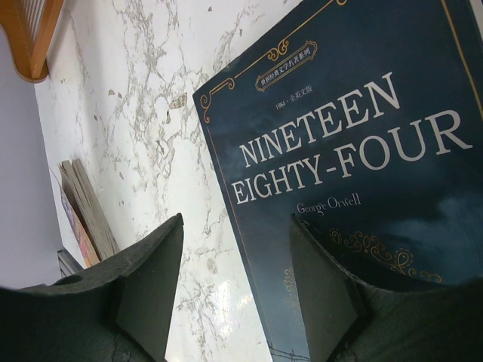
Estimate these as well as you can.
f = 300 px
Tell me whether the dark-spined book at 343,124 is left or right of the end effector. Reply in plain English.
With respect to the fingers, the dark-spined book at 343,124 is located on the right.
